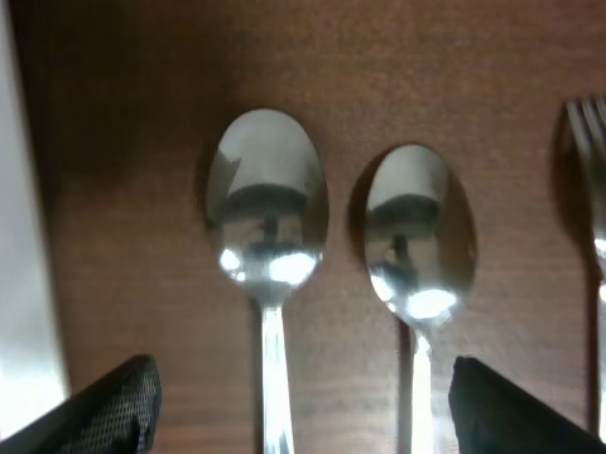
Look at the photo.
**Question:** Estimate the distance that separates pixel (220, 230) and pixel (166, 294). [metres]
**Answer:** 0.035

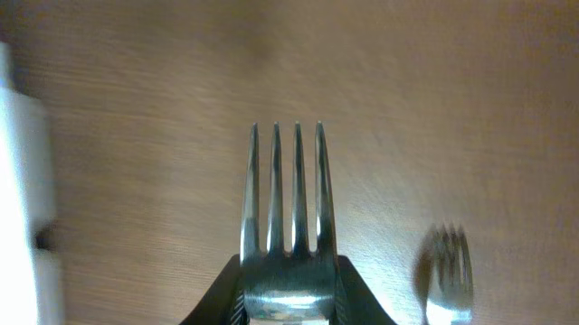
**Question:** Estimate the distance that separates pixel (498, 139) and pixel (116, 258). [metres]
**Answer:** 0.255

